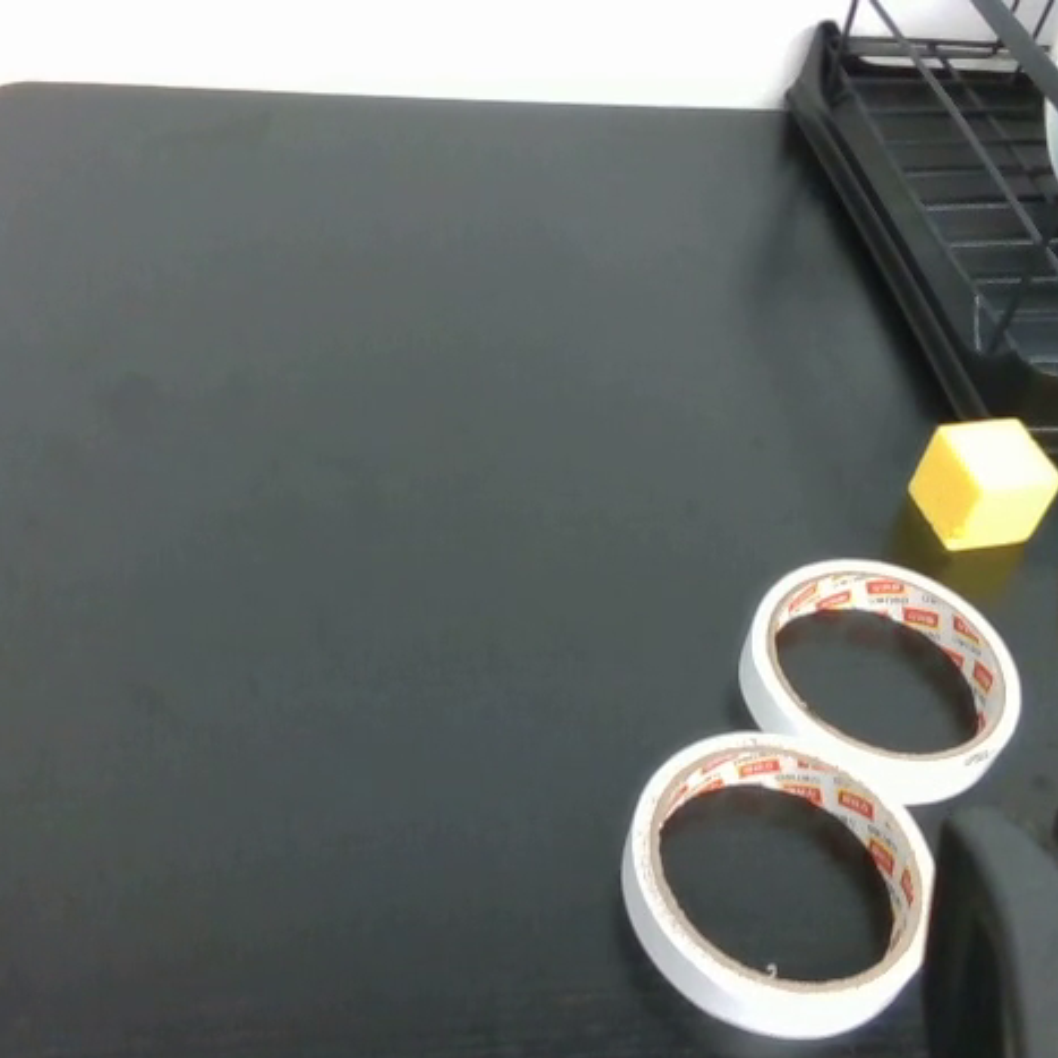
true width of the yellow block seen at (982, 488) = 5 centimetres
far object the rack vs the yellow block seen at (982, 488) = The rack
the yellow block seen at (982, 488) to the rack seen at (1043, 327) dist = 16 centimetres
